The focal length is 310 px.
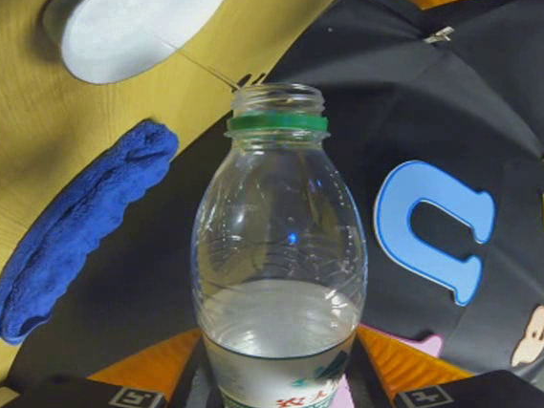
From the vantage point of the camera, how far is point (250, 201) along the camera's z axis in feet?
0.307

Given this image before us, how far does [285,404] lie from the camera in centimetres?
9.9

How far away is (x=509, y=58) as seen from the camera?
444 mm

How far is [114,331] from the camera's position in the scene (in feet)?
1.213

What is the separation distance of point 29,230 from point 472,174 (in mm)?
686

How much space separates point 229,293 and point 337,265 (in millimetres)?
36

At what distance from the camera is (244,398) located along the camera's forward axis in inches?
4.07

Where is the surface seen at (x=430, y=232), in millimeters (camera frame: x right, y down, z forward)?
(260, 51, 448)

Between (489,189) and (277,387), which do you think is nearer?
(277,387)

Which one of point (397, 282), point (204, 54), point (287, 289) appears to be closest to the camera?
point (287, 289)

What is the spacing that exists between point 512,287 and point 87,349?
790 mm

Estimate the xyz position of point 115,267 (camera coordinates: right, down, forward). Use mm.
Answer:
(-234, 104, 400)

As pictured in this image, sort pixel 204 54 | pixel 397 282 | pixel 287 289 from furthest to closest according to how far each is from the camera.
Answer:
pixel 397 282, pixel 204 54, pixel 287 289

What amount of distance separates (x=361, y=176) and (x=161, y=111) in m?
0.346

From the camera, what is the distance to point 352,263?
0.097 meters

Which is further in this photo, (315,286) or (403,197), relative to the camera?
(403,197)

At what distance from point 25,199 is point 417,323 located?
544 millimetres

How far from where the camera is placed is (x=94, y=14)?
7.4cm

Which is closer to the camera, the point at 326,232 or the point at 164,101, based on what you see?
the point at 326,232

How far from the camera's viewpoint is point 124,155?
9.67 inches

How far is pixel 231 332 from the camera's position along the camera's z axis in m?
0.095

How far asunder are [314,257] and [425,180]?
1.430ft

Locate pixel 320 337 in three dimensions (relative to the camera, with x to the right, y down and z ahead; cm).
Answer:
(1.7, 5.2, 9.4)
